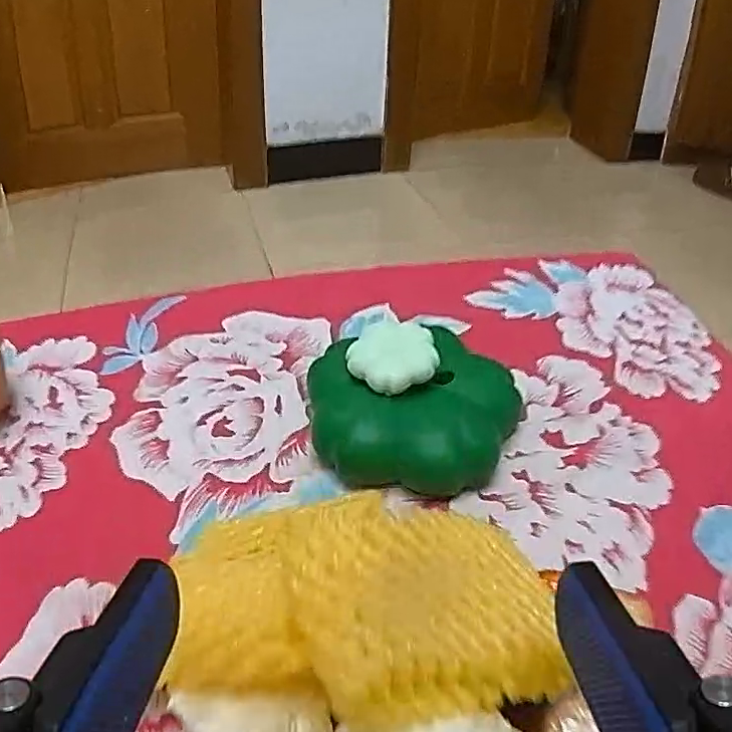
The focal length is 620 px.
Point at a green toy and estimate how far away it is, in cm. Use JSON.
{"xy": [433, 437], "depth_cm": 24.6}
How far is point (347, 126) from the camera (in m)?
1.690
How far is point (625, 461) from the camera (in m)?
0.271
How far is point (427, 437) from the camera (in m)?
0.246
